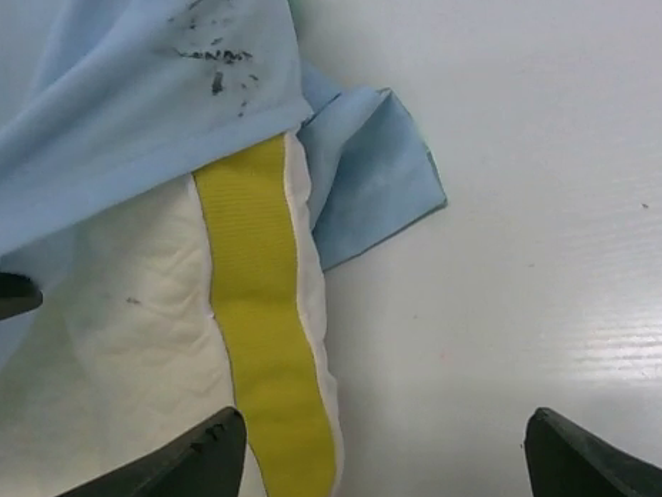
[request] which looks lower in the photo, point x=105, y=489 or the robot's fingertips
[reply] Point x=105, y=489.
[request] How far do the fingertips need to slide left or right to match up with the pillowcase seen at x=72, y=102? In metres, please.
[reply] 0.083 m left.
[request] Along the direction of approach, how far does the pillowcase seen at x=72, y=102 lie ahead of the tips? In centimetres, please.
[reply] 6.3 cm.
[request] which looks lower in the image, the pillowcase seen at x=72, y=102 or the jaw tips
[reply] The jaw tips.
